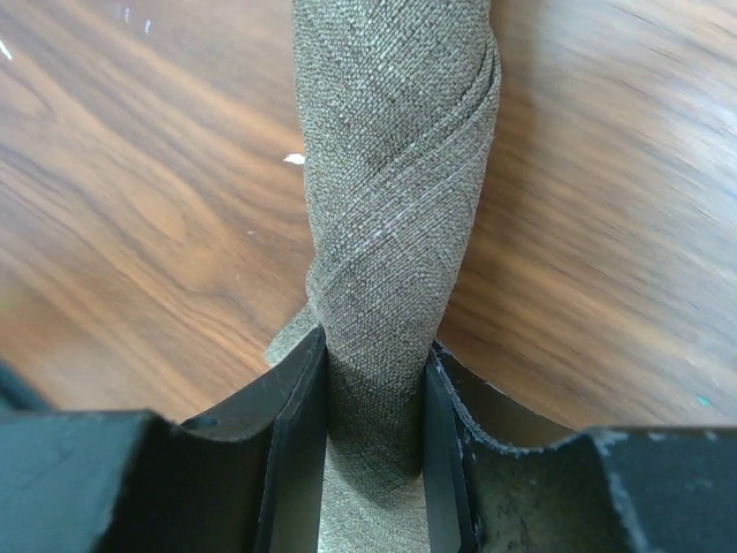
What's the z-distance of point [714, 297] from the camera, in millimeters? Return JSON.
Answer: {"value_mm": 114}
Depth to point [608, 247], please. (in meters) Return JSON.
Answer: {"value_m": 0.120}
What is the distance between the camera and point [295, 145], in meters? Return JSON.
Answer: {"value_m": 0.147}
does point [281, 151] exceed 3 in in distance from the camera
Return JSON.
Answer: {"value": true}
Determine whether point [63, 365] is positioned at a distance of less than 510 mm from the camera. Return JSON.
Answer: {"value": true}
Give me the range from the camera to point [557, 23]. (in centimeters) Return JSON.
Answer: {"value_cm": 10.8}
